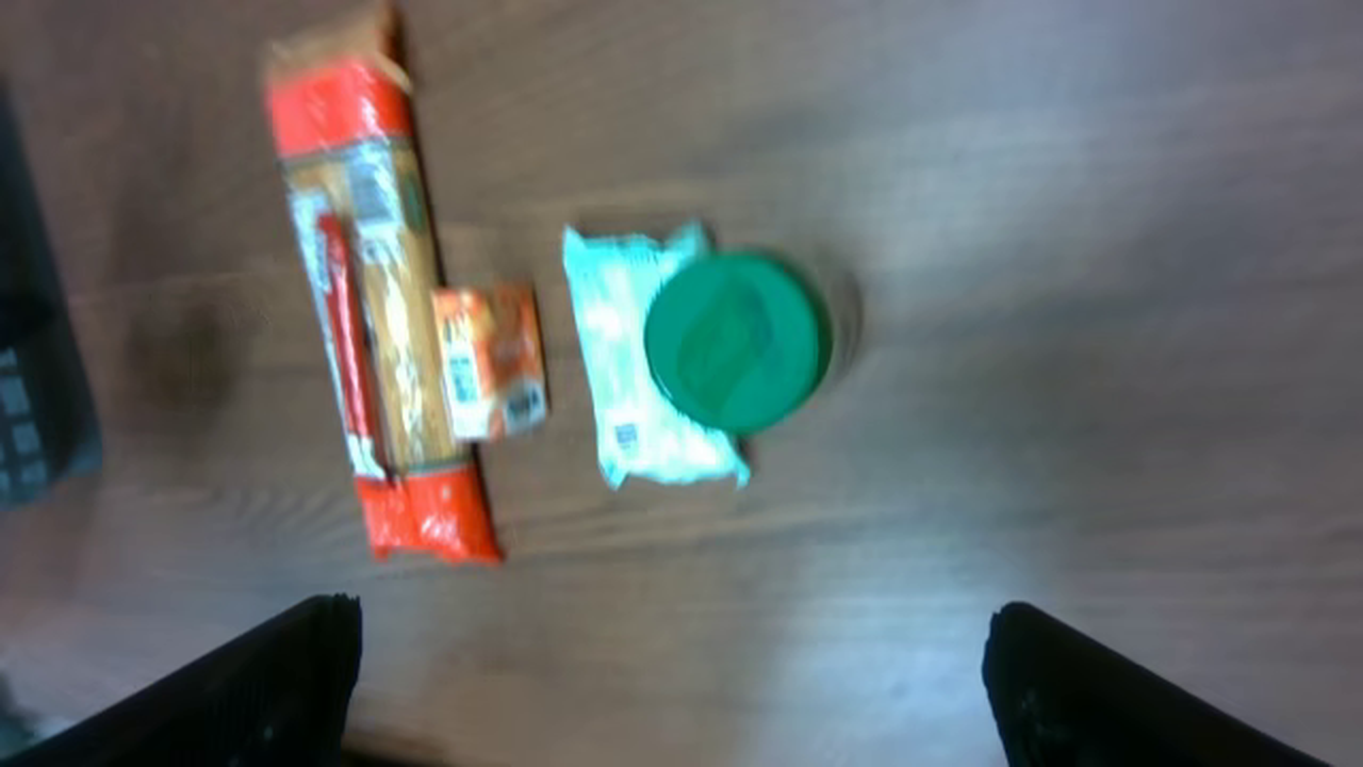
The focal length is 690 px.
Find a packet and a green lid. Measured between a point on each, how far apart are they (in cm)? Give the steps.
Packet: at (654, 446), depth: about 34.0 cm
Green lid: at (735, 327), depth: about 24.4 cm
Gap across the image: about 6.0 cm
Depth gap = 34.0 - 24.4 = 9.6 cm
Straight-line distance = sqrt(gap across the image^2 + depth gap^2) = sqrt(6.0^2 + 9.6^2) = 11.3 cm
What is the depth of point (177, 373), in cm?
52.0
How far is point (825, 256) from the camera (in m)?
0.31
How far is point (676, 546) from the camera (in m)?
0.37
